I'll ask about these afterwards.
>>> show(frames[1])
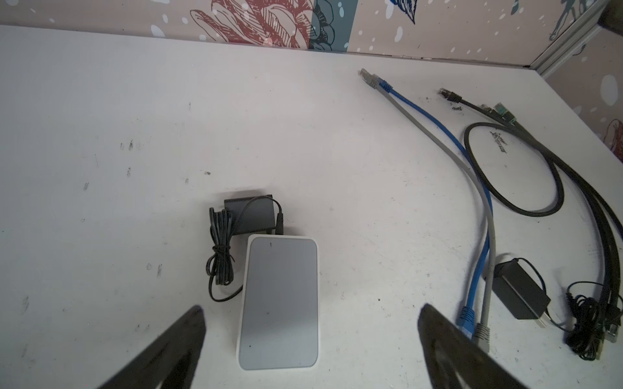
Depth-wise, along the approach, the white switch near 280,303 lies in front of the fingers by 7 cm.
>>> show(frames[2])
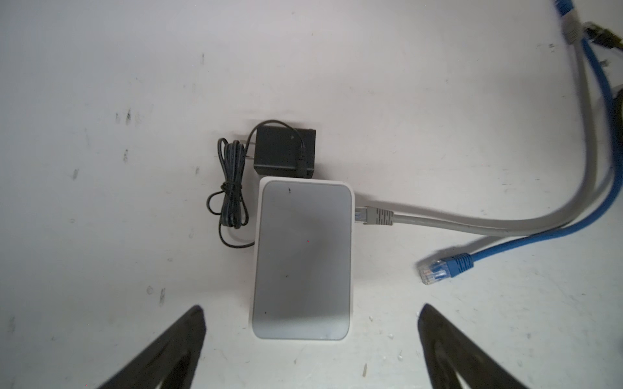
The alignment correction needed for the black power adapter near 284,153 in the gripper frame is 2 cm to the left and 3 cm up.
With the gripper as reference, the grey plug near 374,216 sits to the right.
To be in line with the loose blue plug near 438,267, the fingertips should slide 11 cm to the right.
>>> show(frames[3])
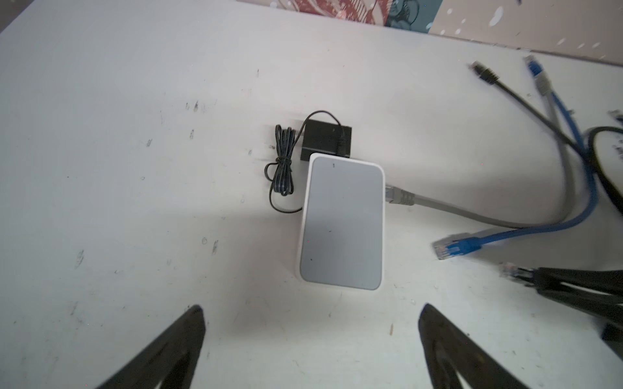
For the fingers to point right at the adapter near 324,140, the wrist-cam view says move up.
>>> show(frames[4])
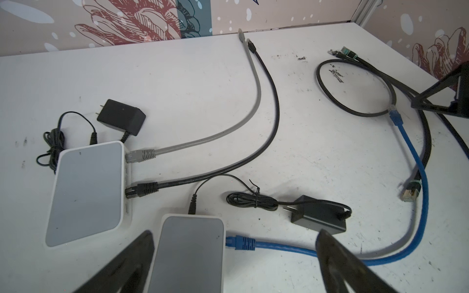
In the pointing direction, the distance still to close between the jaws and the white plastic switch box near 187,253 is 4 cm.
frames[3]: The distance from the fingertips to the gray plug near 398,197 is 14 cm.
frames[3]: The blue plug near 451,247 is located 18 cm from the end effector's fingertips.
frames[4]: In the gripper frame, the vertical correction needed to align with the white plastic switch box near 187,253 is 8 cm down.
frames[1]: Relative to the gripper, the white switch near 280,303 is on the left.
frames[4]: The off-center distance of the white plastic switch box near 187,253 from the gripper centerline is 4 cm to the left.
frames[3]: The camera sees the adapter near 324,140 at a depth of 22 cm.
